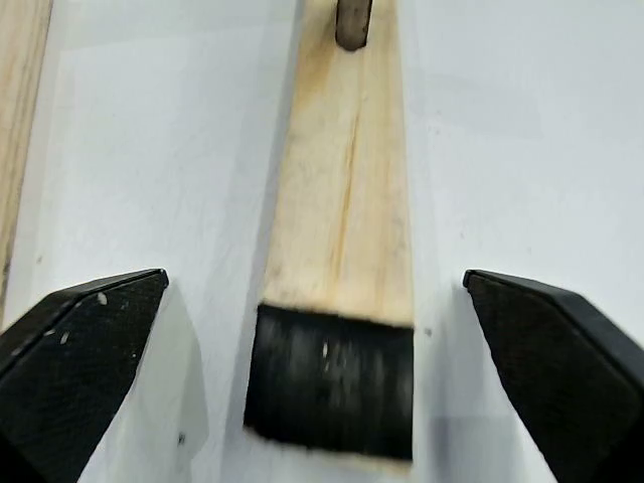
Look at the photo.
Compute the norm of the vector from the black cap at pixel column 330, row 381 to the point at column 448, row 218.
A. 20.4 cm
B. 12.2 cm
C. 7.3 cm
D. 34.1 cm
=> C
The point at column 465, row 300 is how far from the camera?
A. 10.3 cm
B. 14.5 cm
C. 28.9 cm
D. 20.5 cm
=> A
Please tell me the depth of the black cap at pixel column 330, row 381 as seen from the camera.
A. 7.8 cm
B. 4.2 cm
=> A
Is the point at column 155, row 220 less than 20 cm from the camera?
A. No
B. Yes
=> B
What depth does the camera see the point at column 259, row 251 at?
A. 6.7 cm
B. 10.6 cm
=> B
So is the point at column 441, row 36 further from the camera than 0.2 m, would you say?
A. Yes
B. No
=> B
